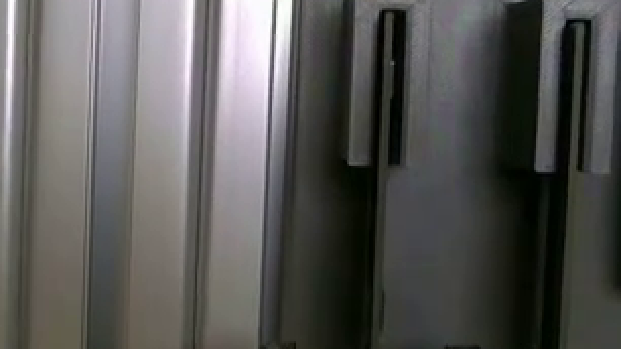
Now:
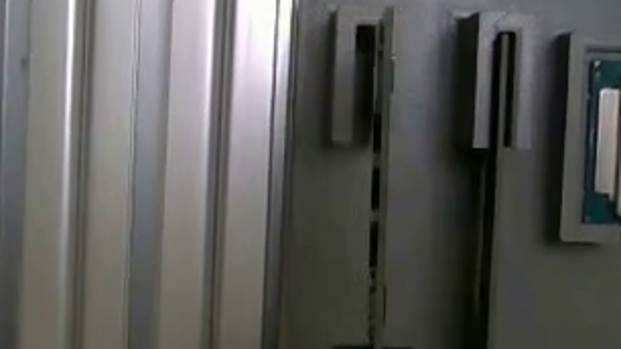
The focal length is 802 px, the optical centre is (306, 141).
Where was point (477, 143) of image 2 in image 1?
[541, 165]
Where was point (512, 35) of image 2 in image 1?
[586, 24]
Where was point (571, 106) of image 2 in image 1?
out of view
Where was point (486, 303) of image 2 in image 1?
out of view
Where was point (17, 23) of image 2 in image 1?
out of view
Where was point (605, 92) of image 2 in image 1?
out of view
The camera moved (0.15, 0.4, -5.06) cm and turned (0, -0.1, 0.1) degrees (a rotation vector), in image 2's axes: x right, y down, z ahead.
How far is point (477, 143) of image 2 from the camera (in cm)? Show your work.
Same point in image 1: (541, 165)
Lens distortion: small
Corrected for the turn = (541, 165) rotated by (0, 0.1, -0.1) degrees = (543, 165)
Parallax in x = 543 - 477 = 66 px
Pixels from centre = 543 - 306 = 237 px
Depth = (focal length × move right - pixels from centre × move ahead) / parallax = (802 × 0.15 - 237 × (-5.06)) / 66 = (120.3 - (-1199.22)) / 66 = 1319.52 / 66 = 20.0 cm
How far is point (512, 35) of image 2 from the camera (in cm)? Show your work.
Same point in image 1: (586, 24)
Lens distortion: small
Corrected for the turn = (586, 24) rotated by (0, 0.1, -0.1) degrees = (587, 23)
Parallax in x = 587 - 512 = 75 px
Pixels from centre = 587 - 306 = 281 px
Depth = (focal length × move right - pixels from centre × move ahead) / parallax = (802 × 0.15 - 281 × (-5.06)) / 75 = (120.3 - (-1421.86)) / 75 = 1542.16 / 75 = 20.6 cm
